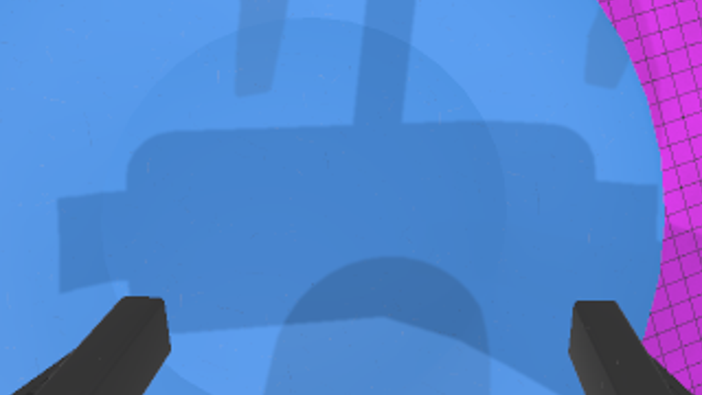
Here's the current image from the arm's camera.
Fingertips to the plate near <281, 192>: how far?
66 mm

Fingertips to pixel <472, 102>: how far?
88 mm

